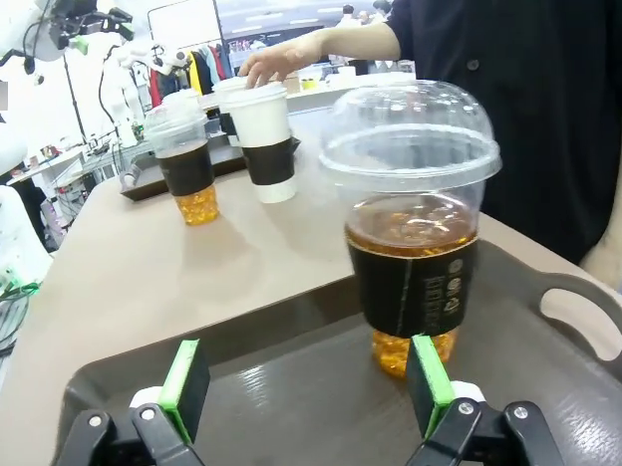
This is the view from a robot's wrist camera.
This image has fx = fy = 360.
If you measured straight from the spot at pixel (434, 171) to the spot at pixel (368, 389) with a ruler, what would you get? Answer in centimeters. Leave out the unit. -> 15.2
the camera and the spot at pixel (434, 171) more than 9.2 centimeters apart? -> Yes
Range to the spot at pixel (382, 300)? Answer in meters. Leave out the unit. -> 0.190
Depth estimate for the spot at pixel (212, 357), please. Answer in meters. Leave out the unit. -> 0.261
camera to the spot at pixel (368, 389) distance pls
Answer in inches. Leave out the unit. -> 8.7
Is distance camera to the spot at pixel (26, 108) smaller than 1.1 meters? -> No
